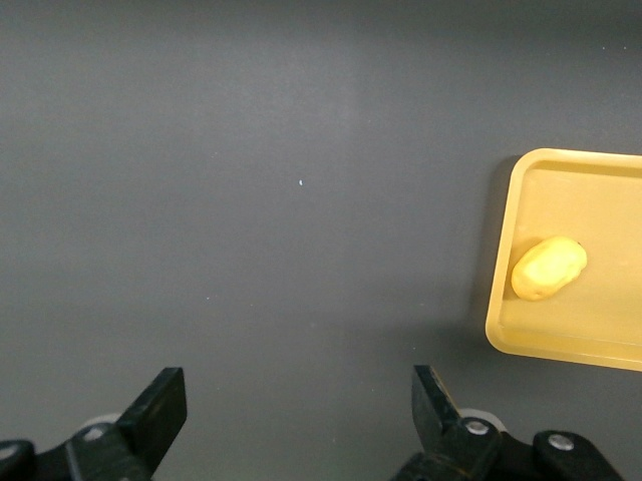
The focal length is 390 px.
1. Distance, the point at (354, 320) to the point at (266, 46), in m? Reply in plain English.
Best guess: 0.391 m.
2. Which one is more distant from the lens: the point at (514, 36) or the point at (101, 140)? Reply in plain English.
The point at (101, 140), it's more distant.
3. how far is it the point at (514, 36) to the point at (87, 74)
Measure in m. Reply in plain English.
My estimate is 0.572 m.
